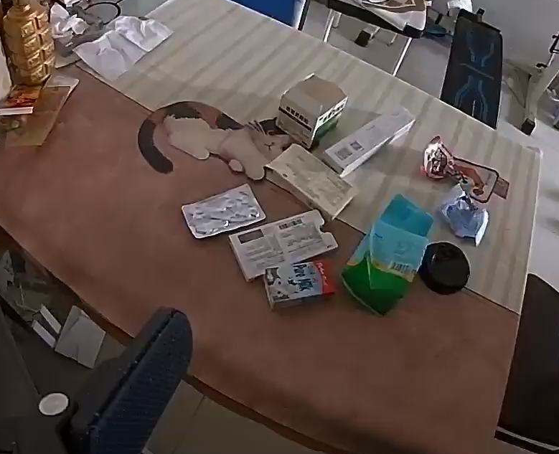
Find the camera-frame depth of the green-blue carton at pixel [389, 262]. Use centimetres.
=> 61.0 centimetres.
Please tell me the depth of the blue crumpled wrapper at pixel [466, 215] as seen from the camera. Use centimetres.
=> 70.2 centimetres.
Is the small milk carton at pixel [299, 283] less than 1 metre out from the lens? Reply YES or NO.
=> YES.
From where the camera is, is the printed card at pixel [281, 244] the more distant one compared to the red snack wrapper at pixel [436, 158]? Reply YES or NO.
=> NO.
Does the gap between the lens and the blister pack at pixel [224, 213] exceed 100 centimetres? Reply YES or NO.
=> NO.
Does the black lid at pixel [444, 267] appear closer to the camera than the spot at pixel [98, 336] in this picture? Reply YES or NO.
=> YES.
